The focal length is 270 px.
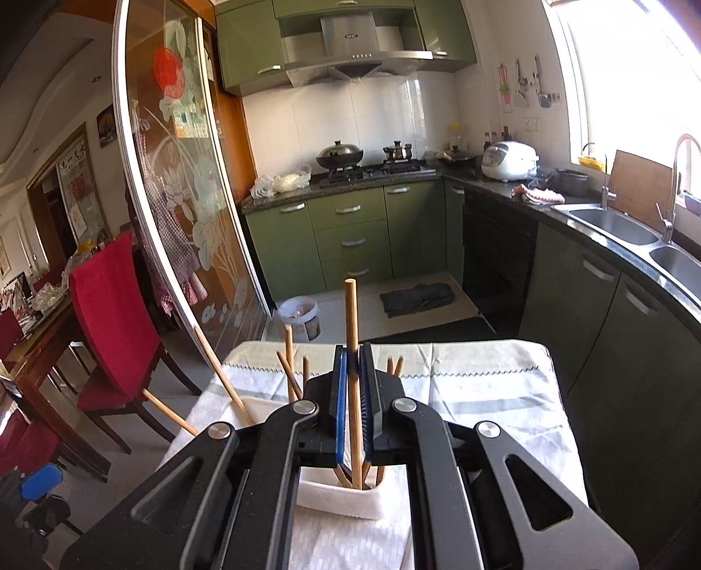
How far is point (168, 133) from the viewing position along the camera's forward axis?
2.495ft

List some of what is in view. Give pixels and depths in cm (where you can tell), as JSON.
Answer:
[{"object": "holder", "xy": [346, 500], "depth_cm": 15.7}, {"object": "sink", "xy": [614, 224]}]

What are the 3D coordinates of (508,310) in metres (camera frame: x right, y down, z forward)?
(0.751, 0.096, 1.109)

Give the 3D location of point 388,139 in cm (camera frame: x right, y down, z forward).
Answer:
(31.7, -116.9, 185.5)

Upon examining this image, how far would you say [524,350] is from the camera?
0.383m

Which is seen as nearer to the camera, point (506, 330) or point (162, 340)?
point (506, 330)

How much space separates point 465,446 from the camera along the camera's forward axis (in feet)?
0.207

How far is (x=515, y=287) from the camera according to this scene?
3.336ft

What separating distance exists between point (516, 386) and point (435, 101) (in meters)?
2.209

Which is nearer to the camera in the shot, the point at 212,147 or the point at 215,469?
the point at 215,469

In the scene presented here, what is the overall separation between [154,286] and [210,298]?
14.06 inches

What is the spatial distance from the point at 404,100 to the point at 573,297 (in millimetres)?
1862

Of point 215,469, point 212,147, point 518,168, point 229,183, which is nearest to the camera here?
point 215,469

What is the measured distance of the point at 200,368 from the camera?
1518 mm

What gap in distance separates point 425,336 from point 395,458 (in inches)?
58.06

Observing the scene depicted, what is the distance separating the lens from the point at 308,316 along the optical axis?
1516 mm

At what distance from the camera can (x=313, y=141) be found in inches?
72.05

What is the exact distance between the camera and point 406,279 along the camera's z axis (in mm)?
1910
